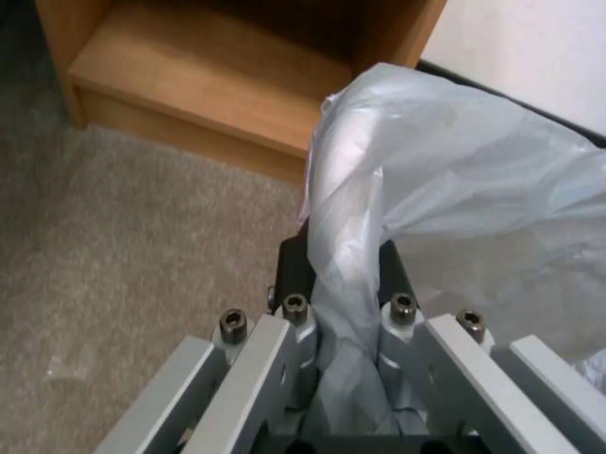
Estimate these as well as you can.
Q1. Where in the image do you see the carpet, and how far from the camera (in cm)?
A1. (x=127, y=252), 37.3 cm

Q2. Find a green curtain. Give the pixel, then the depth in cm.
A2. I can't find the green curtain in this picture.

